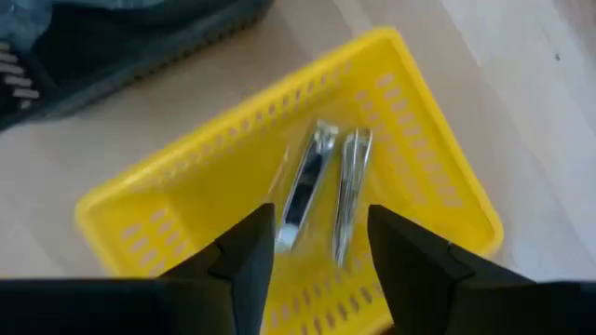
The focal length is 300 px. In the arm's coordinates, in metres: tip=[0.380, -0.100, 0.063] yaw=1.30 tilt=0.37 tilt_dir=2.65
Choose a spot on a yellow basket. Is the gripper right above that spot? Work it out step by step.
Yellow basket: pixel (391, 111)
Spot straight below the gripper: (305, 199)
Error right in the image: about 0.041 m
Error up in the image: about 0.047 m
Image right, in the arm's axes = (cos(yaw), sin(yaw)) = (cos(1.30), sin(1.30)) = (0.267, 0.964)
Image up, in the arm's axes = (-sin(yaw), cos(yaw)) = (-0.964, 0.267)
Move = error right * image right + error up * image up = 0.041 * (0.267, 0.964) + 0.047 * (-0.964, 0.267) = (-0.034, 0.052) m
Goal = tip + move = (0.380, -0.100) + (-0.034, 0.052) = (0.346, -0.048) m
Distance to move = sqrt((-0.034)^2 + 0.052^2) = 0.062 m
Lined up (within 0.02 m)? 0.062 >= 0.02, so no
